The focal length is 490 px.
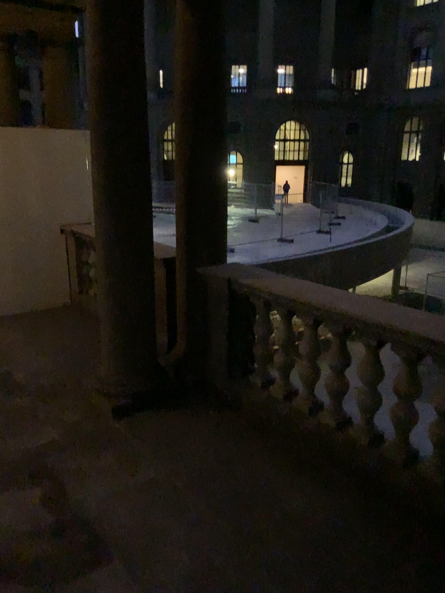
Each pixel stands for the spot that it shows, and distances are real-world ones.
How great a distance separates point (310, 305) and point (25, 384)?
8.08ft

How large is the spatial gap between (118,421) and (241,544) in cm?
139

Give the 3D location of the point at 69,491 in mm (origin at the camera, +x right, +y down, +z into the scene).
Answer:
(-837, 1107, 2707)

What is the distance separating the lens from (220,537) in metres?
2.39

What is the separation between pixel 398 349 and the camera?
2512mm

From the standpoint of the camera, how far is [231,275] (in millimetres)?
3457

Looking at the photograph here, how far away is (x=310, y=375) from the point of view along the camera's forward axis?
3.08m

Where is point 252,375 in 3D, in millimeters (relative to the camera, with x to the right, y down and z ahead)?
(222, 611, 3521)

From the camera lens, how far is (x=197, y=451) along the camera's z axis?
10.1ft

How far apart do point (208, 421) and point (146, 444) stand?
0.49 m

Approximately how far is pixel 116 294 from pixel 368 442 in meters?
1.89

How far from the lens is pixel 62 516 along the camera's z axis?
251 centimetres

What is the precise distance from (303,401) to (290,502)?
685 mm

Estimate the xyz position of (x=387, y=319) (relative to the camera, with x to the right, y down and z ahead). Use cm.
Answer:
(84, 15, 248)

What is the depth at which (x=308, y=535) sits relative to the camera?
240 centimetres

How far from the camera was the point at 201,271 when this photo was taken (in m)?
3.78

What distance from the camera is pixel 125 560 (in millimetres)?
2246

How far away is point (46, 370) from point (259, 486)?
228cm
